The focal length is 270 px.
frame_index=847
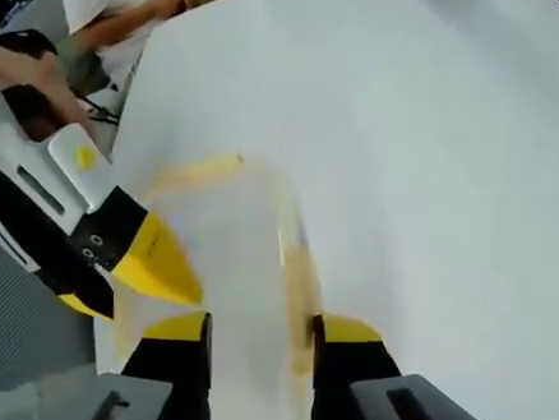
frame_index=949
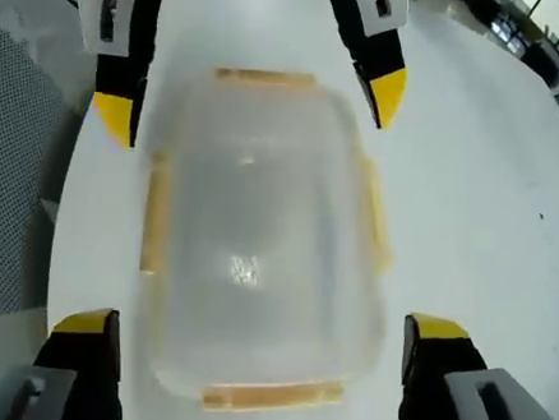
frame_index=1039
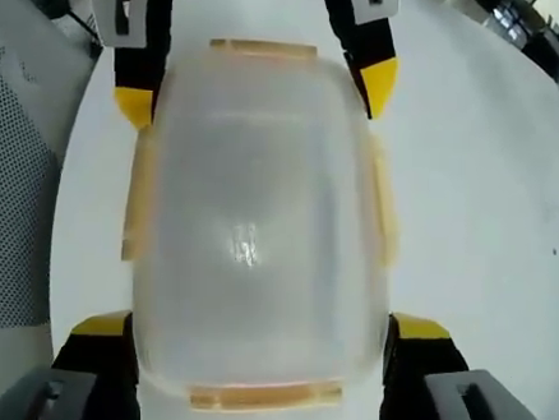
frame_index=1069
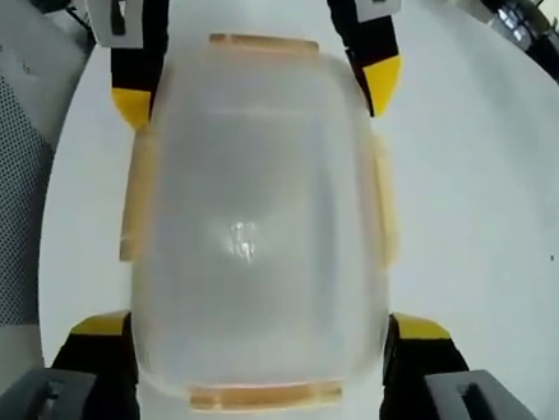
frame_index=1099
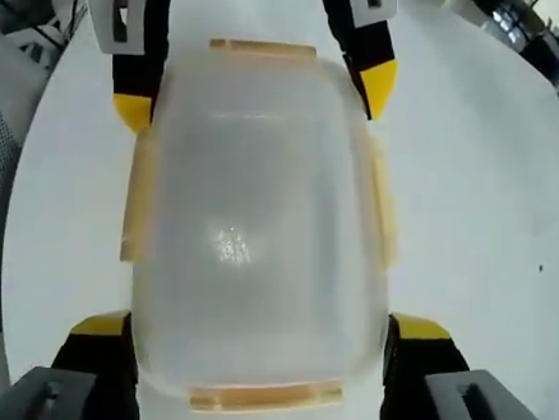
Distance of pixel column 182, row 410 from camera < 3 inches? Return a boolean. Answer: false
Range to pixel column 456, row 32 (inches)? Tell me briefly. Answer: 13 inches from the camera.
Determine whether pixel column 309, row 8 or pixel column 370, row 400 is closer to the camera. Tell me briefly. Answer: That would be pixel column 370, row 400.
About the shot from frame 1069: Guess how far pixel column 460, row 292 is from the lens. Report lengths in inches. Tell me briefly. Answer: Looks like 8 inches.
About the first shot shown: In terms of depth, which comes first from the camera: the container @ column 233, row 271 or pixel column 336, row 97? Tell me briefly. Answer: That's the container @ column 233, row 271.
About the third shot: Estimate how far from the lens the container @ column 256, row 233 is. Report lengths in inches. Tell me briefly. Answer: About 7 inches.
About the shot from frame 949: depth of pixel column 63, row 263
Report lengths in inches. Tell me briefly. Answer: I'd say 6 inches.
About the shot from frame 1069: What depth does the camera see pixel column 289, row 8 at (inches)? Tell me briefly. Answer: Close to 10 inches.
